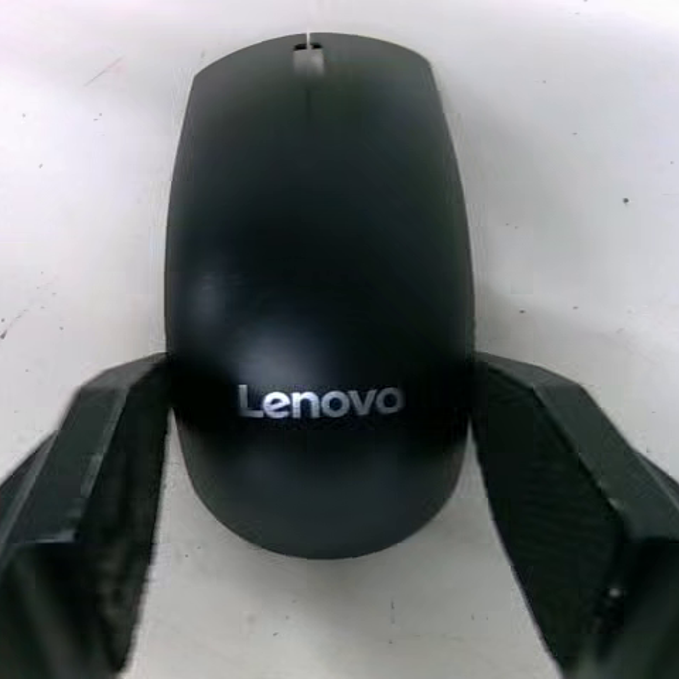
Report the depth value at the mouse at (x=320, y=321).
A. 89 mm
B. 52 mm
A. 89 mm
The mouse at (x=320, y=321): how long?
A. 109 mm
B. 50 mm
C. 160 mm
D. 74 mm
A. 109 mm
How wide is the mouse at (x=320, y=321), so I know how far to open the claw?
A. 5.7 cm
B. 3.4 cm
A. 5.7 cm
